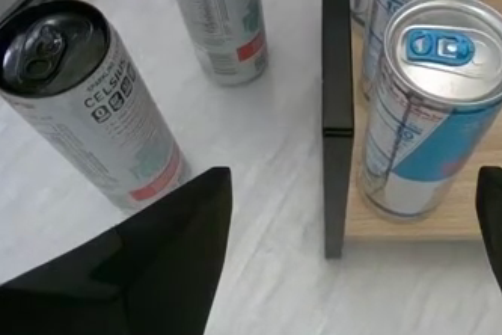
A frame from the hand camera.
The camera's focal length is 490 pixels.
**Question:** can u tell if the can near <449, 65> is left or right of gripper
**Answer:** For the can near <449, 65>, it's right.

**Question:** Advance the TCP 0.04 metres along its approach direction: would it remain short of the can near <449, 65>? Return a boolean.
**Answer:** true

